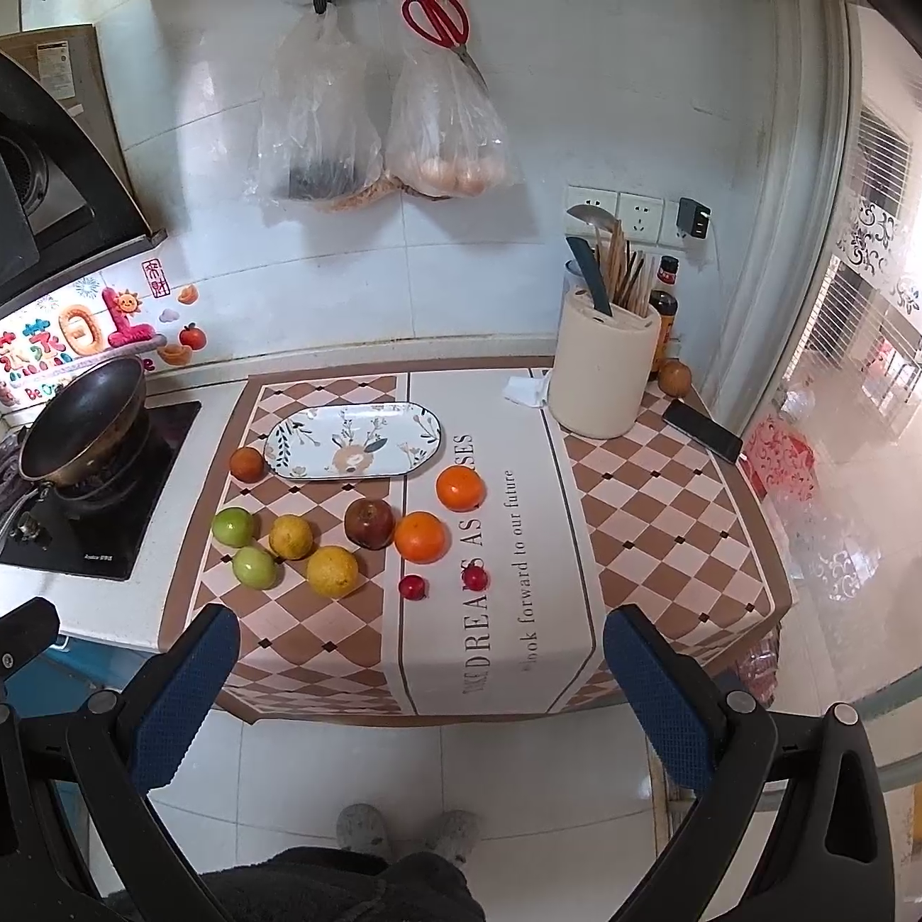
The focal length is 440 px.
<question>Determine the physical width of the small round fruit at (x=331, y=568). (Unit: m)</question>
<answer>About 0.063 m</answer>
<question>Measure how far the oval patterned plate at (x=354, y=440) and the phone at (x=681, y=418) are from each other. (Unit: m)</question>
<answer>About 0.568 m</answer>
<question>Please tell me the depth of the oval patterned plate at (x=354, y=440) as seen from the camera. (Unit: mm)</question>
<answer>About 687 mm</answer>
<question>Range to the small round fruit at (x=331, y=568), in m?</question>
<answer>About 0.488 m</answer>
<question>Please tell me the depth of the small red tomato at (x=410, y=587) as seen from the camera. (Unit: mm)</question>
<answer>About 505 mm</answer>
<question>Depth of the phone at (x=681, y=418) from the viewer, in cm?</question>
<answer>About 67.1 cm</answer>
